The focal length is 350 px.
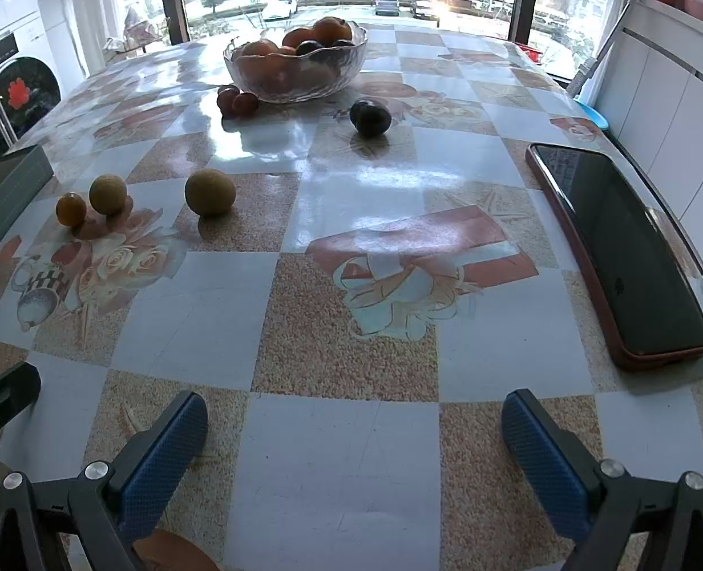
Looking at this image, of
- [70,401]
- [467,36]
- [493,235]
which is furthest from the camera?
[467,36]

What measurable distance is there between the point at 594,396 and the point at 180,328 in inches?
6.74

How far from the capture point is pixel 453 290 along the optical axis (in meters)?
0.142

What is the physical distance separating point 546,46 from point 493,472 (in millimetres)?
2319

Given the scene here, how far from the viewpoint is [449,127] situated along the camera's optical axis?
0.230 meters

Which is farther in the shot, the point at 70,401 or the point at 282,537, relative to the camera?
the point at 70,401

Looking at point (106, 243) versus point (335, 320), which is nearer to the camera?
point (335, 320)

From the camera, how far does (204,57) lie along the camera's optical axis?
1.271 ft

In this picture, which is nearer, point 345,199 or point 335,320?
point 335,320

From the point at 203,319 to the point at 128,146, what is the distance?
20.9 cm

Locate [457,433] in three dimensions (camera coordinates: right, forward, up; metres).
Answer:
(0.036, 0.107, -0.050)

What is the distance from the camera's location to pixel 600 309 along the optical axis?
131mm

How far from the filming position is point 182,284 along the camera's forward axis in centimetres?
14.6

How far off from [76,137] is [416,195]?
371 mm

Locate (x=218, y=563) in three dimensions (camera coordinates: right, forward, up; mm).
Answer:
(-42, 79, -87)

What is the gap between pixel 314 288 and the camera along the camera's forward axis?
0.471 feet

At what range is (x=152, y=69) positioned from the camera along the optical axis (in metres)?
0.393

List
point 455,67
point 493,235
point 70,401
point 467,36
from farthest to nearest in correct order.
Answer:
1. point 467,36
2. point 455,67
3. point 493,235
4. point 70,401

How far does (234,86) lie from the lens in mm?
254

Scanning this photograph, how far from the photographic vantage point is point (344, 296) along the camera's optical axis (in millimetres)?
141

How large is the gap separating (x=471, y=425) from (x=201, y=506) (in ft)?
0.312

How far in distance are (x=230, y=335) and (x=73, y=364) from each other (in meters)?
0.082

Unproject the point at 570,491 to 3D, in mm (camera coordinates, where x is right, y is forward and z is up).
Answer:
(52, 60, -48)
